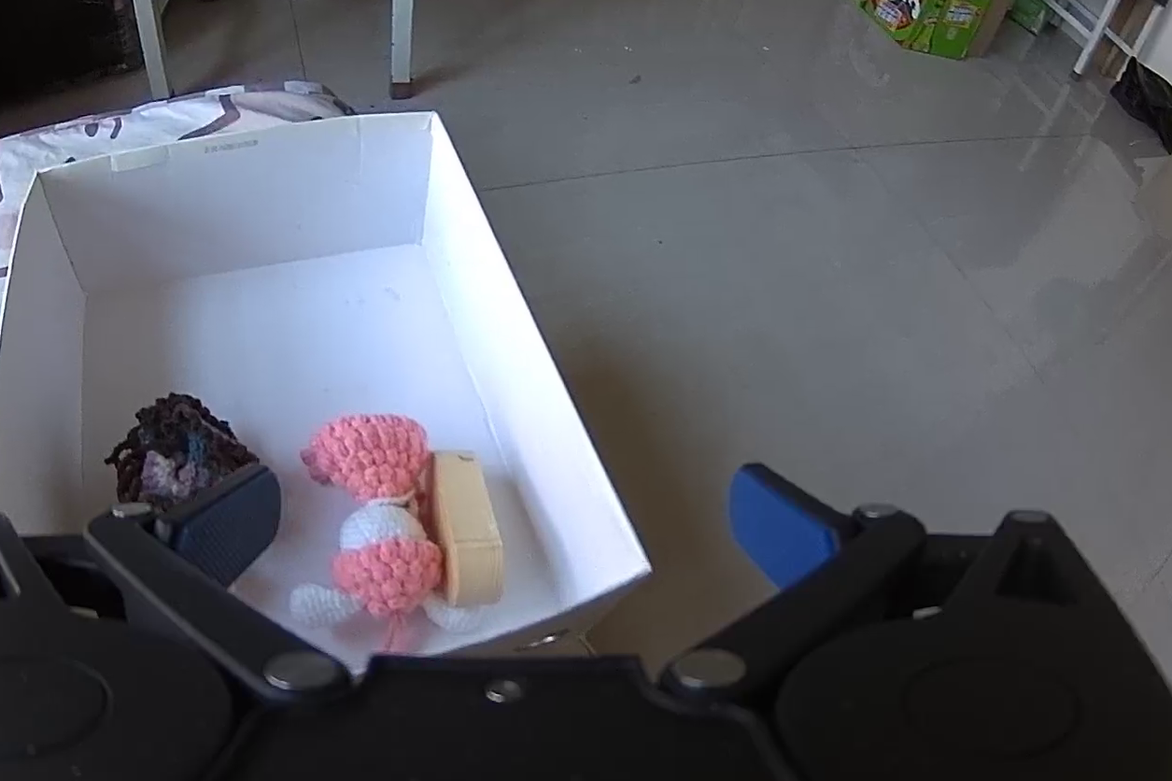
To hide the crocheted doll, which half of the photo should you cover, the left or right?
Left
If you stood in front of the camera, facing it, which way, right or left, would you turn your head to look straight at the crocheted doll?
Right
